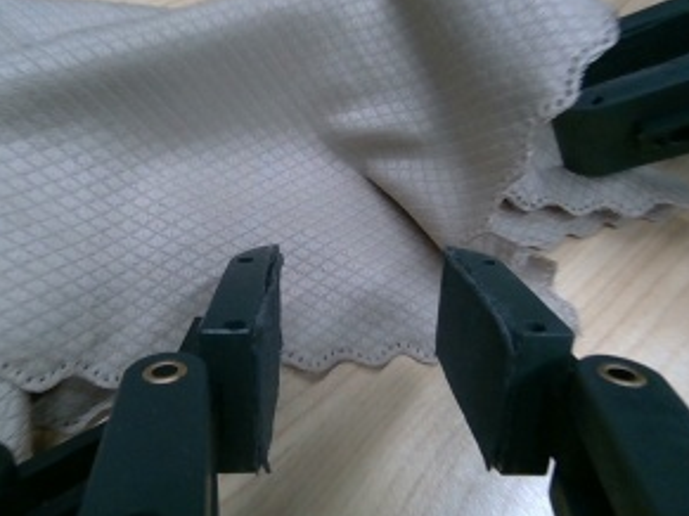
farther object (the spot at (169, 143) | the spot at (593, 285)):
spot at (593, 285)
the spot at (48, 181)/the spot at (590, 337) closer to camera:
spot at (48, 181)
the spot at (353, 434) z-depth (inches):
4.2
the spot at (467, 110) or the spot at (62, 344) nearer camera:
spot at (62, 344)
